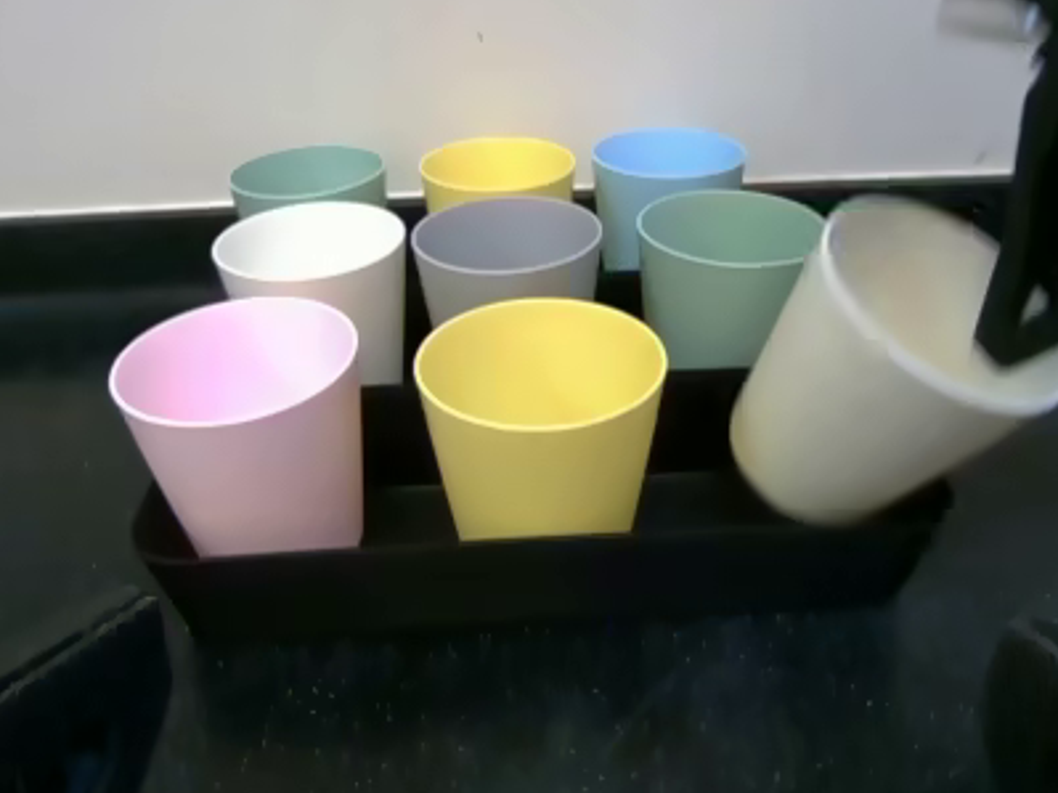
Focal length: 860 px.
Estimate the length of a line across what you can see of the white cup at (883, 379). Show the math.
True span: about 7.2 cm
Endpoints: (801, 271), (952, 469)
Span in the image = sqrt((952 - 801)^2 + (469 - 271)^2) = 249 px
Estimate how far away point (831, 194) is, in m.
0.48
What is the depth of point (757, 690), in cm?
26.6
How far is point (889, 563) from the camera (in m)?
0.28
